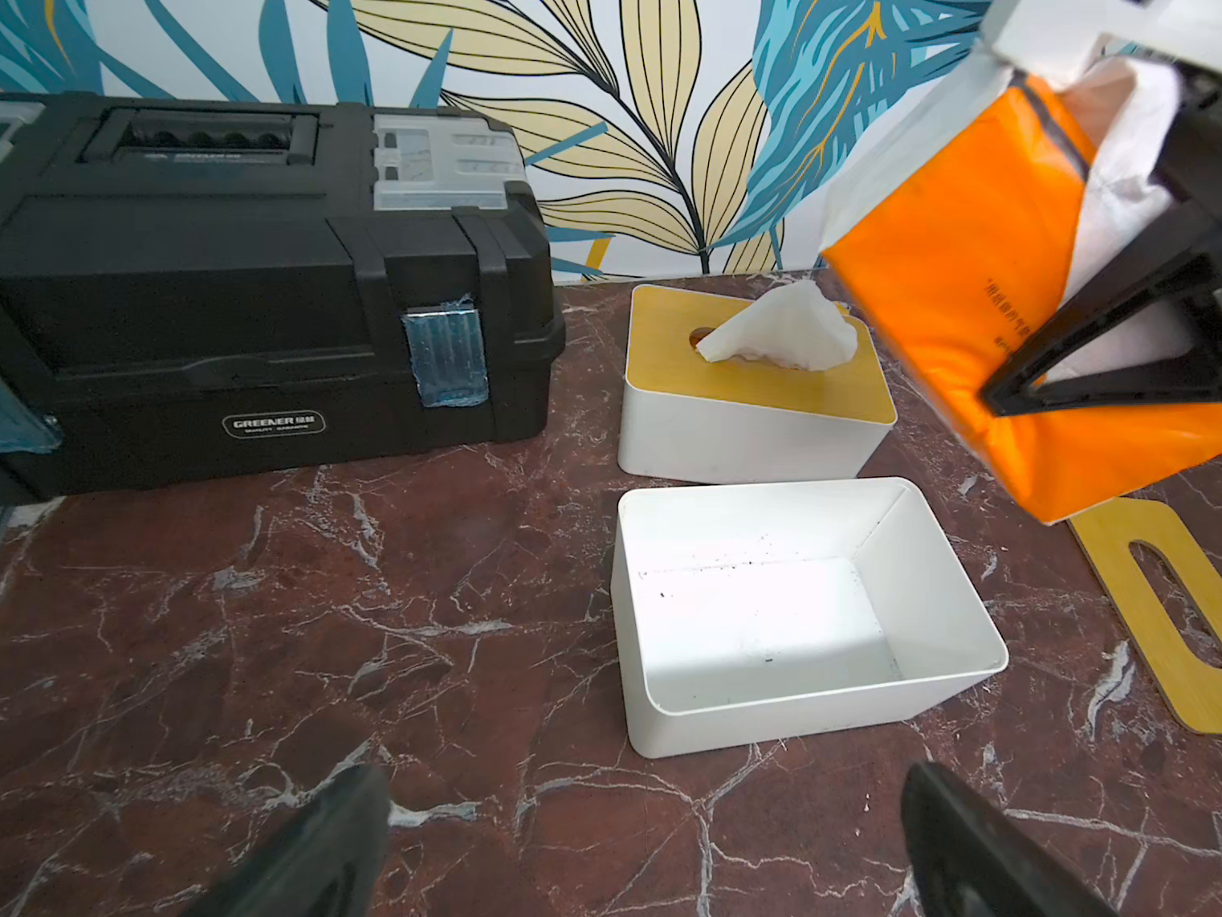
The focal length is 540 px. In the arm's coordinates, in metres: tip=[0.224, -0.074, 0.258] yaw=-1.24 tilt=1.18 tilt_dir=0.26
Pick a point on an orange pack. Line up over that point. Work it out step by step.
Orange pack: at (951, 262)
Where the gripper would land: (561, 907)
Error right in the image ~ 0.104 m
Error up in the image ~ 0.151 m
Image right, in the arm's axes = (cos(yaw), sin(yaw)) = (cos(-1.24), sin(-1.24)) = (0.325, -0.946)
Image up, in the arm's axes = (-sin(yaw), cos(yaw)) = (0.946, 0.325)
Move = error right * image right + error up * image up = 0.104 * (0.325, -0.946) + 0.151 * (0.946, 0.325) = (0.177, -0.049) m
Goal = tip + move = (0.224, -0.074) + (0.177, -0.049) = (0.401, -0.123) m
Distance to move = sqrt(0.177**2 + (-0.049)**2) = 0.184 m
Lined up before moving (within 0.02 m)? 0.184 >= 0.02, so no
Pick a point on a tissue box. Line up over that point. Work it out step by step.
Tissue box: at (737, 419)
Where the gripper would land: (561, 907)
Error right in the image ~ 0.102 m
Error up in the image ~ 0.275 m
Image right, in the arm's axes = (cos(yaw), sin(yaw)) = (cos(-1.24), sin(-1.24)) = (0.325, -0.946)
Image up, in the arm's axes = (-sin(yaw), cos(yaw)) = (0.946, 0.325)
Move = error right * image right + error up * image up = 0.102 * (0.325, -0.946) + 0.275 * (0.946, 0.325) = (0.293, -0.007) m
Goal = tip + move = (0.224, -0.074) + (0.293, -0.007) = (0.517, -0.081) m
Distance to move = sqrt(0.293**2 + (-0.007)**2) = 0.293 m
Lined up before moving (within 0.02 m)? 0.293 >= 0.02, so no
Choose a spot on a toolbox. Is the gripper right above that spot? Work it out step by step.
Toolbox: at (181, 289)
Where the gripper would land: (561, 907)
Error right in the image ~ -0.239 m
Error up in the image ~ 0.242 m
Image right, in the arm's axes = (cos(yaw), sin(yaw)) = (cos(-1.24), sin(-1.24)) = (0.325, -0.946)
Image up, in the arm's axes = (-sin(yaw), cos(yaw)) = (0.946, 0.325)
Move = error right * image right + error up * image up = -0.239 * (0.325, -0.946) + 0.242 * (0.946, 0.325) = (0.151, 0.305) m
Goal = tip + move = (0.224, -0.074) + (0.151, 0.305) = (0.375, 0.231) m
Distance to move = sqrt(0.151**2 + 0.305**2) = 0.340 m
Lined up (within 0.02 m)? 0.340 >= 0.02, so no
